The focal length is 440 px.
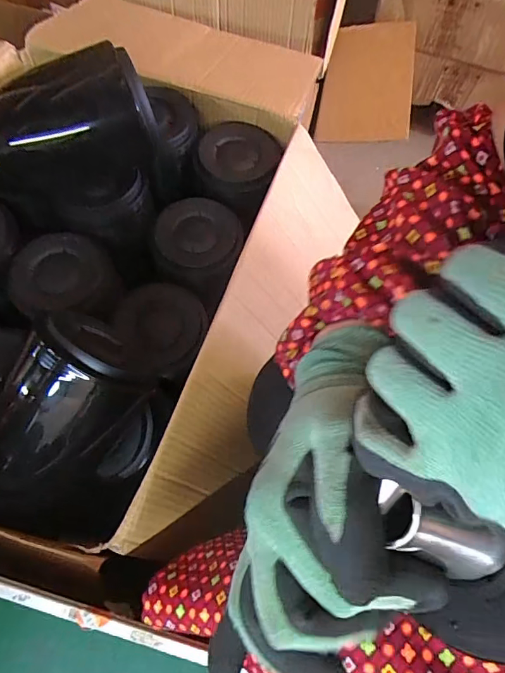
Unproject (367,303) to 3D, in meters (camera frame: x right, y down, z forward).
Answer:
(0.062, -0.018, 0.234)

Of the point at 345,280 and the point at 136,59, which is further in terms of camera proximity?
the point at 136,59

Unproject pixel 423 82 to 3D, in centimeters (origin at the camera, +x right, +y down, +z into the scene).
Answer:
(55.3, -82.4, 141.9)

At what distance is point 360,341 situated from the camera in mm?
237

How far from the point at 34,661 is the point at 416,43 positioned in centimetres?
162.4

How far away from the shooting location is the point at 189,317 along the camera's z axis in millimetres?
558

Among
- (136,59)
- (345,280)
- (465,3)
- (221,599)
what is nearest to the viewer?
(345,280)

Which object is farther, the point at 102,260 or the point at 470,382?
the point at 102,260

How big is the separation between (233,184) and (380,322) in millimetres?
424

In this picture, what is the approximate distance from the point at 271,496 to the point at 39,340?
270 mm

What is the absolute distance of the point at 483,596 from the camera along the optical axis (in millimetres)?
190

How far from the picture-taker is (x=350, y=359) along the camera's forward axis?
228 millimetres

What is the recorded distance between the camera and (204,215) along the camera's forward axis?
595 mm

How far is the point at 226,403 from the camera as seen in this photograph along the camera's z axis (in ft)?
1.67

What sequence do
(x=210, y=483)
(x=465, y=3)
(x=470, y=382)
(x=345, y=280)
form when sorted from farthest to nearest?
1. (x=465, y=3)
2. (x=210, y=483)
3. (x=345, y=280)
4. (x=470, y=382)

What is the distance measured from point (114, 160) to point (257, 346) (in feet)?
0.95

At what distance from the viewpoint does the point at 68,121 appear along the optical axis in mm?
491

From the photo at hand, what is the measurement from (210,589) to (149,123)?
0.48 meters

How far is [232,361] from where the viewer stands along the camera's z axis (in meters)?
0.51

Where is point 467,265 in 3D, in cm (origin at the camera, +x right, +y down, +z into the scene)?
(7.0, -2.3, 14.3)

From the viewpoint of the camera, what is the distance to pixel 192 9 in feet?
2.90

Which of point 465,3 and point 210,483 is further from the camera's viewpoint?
point 465,3

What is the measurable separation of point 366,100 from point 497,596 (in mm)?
1164
